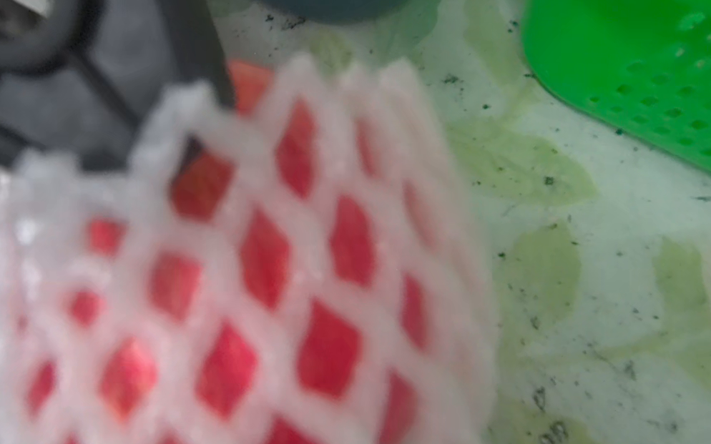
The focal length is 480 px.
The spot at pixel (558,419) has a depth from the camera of 0.18 metres.
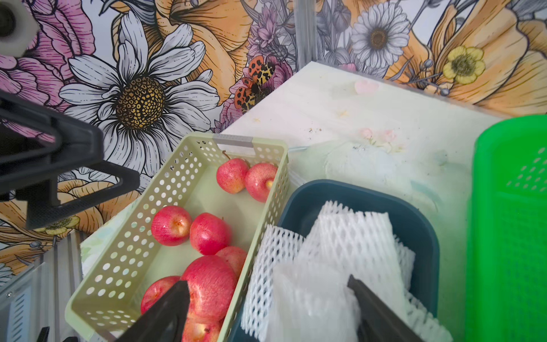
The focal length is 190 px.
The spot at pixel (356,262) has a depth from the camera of 0.14 metres.
